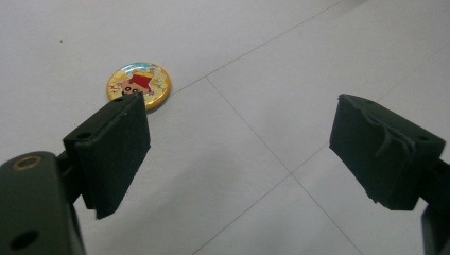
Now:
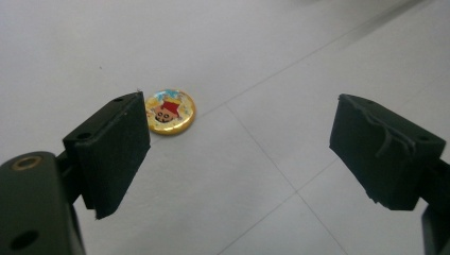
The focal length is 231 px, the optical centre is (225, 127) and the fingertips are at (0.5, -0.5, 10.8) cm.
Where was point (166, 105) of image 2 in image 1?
[135, 79]
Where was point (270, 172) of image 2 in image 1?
[259, 152]
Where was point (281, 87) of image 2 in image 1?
[271, 58]
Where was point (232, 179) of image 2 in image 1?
[214, 160]
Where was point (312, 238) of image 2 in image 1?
[311, 228]
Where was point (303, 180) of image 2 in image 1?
[298, 160]
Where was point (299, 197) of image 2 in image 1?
[294, 179]
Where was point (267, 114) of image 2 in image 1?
[255, 87]
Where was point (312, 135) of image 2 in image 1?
[308, 110]
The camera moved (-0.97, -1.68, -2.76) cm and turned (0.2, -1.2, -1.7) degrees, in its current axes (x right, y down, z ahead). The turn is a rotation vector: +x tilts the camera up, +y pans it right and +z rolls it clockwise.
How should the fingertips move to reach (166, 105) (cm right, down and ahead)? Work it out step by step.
Match in image 1: (135, 79)
Lens distortion: small
Corrected for the turn = (135, 79) rotated by (-0.2, 1.2, 1.7) degrees = (142, 78)
Disparity in y = 78 − 105 = -27 px
Pixels from centre = 78 − 127 = -49 px
Depth = (focal length × move down − pixels from centre × move ahead) / disparity = (231 × (-1.68) − (-49) × (-2.76)) / (-27) = (-388.08 − 135.24) / (-27) = -523.32 / (-27) = 19.4 cm
Right of the camera = (x − centre x) × depth / focal length = (166 − 225) × 19.4 / 231 = -5.0 cm
Down from the camera = (y − centre y) × depth / focal length = (105 − 127) × 19.4 / 231 = -1.8 cm
Offset = (right, down, depth) − fingertips = (-5.0, -1.8, 19.4) − (0.5, -0.5, 10.8) = (-5.5, -1.3, 8.6) cm
Between the fingers? no
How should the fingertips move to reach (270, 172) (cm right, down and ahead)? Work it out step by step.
Match in image 1: (259, 152)
Lens distortion: small
Corrected for the turn = (259, 152) rotated by (-0.2, 1.2, 1.7) degrees = (263, 154)
Disparity in y = 154 − 172 = -18 px
Pixels from centre = 154 − 127 = 27 px
Depth = (focal length × move down − pixels from centre × move ahead) / disparity = (231 × (-1.68) − 27 × (-2.76)) / (-18) = (-388.08 − (-74.52)) / (-18) = -313.56 / (-18) = 17.4 cm
Right of the camera = (x − centre x) × depth / focal length = (270 − 225) × 17.4 / 231 = 3.4 cm
Down from the camera = (y − centre y) × depth / focal length = (172 − 127) × 17.4 / 231 = 3.4 cm
Offset = (right, down, depth) − fingertips = (3.4, 3.4, 17.4) − (0.5, -0.5, 10.8) = (2.9, 3.9, 6.6) cm
Between the fingers? no
